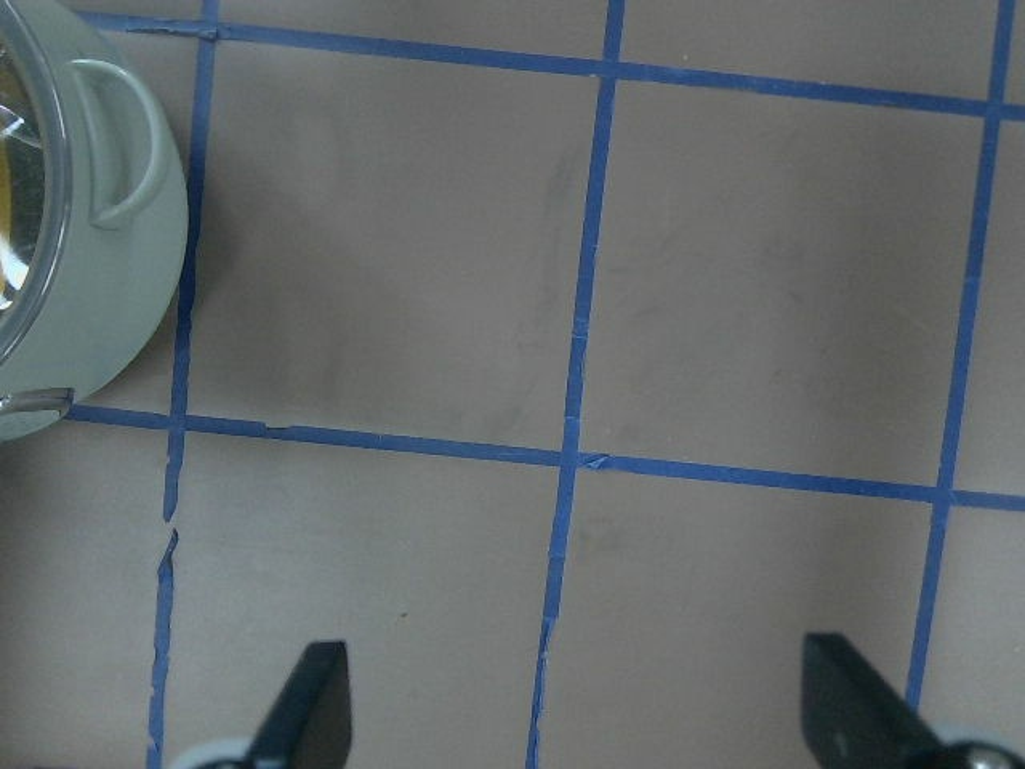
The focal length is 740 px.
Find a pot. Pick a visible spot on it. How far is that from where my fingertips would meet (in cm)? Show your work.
Where the fingertips would meet: pixel (570, 654), depth: about 16.0 cm
Pot: pixel (93, 212), depth: about 33.1 cm
Forward = object depth - fingertip depth = 33.1 - 16.0 = 17.1 cm
Right of the fingertips: about -20.0 cm
Down from the fingertips: about -13.6 cm
Distance = sqrt(forward^2 + right^2 + down^2) = sqrt(17.1^2 + (-20.0)^2 + (-13.6)^2) = 29.6 cm
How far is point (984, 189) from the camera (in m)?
0.452
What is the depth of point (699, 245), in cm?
45.4
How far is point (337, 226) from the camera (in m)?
0.453
